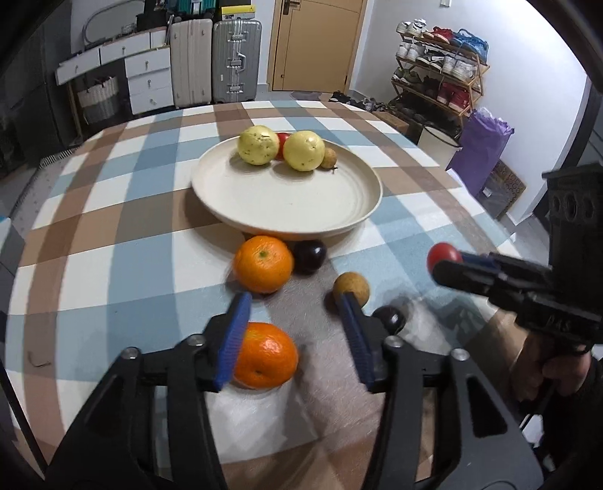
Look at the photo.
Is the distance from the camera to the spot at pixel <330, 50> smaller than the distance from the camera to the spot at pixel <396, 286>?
No
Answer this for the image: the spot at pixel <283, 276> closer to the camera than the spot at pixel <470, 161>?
Yes
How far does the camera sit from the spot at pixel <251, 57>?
Its depth is about 149.4 cm.
